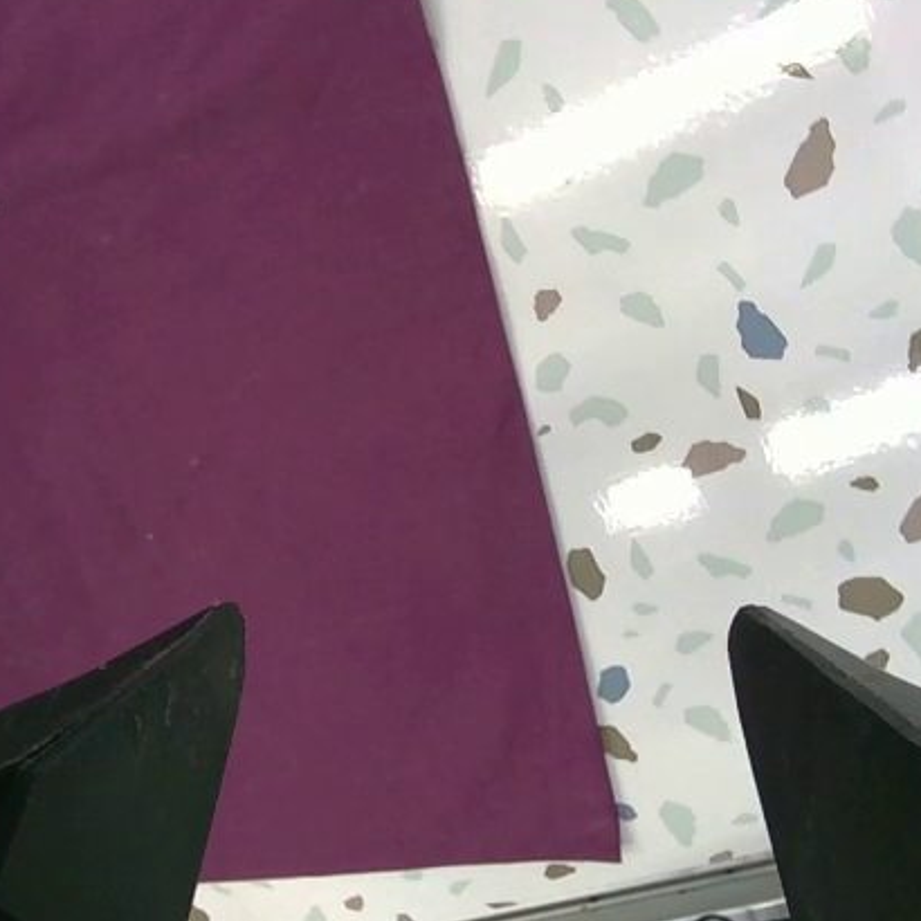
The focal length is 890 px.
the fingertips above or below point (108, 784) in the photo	above
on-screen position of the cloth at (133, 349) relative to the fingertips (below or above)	above
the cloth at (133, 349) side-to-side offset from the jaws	left by 135 millimetres
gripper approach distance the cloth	180 millimetres
